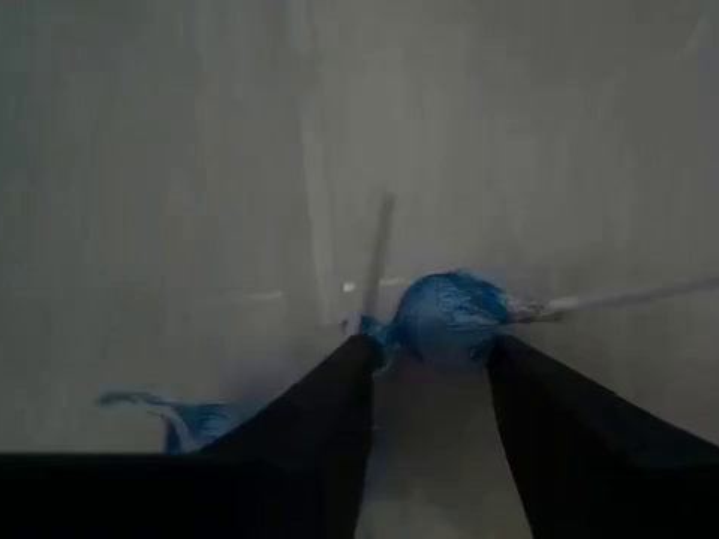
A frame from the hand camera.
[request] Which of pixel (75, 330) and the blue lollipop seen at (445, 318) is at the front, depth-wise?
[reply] The blue lollipop seen at (445, 318).
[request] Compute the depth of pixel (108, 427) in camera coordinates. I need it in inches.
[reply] 5.3 inches.
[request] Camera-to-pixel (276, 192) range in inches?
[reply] 5.1 inches.
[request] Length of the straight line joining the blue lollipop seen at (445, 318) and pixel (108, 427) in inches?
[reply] 3.8 inches.
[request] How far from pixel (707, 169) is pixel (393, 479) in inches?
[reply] 4.0 inches.
